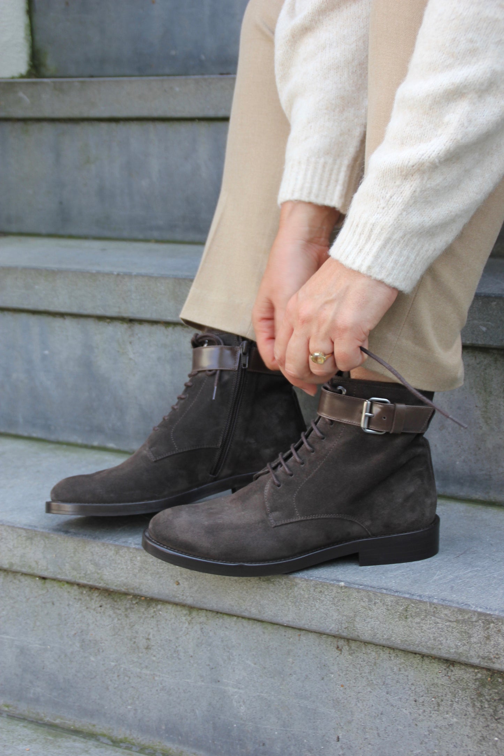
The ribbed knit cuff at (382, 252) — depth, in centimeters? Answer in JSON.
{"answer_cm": 77.6}

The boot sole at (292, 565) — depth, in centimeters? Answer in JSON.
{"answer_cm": 89.7}

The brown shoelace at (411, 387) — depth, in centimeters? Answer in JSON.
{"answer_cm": 84.1}

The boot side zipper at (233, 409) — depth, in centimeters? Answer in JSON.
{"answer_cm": 103.1}

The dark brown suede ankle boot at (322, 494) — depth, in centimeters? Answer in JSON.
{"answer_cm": 90.3}

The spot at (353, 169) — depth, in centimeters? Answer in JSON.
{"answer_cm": 92.0}

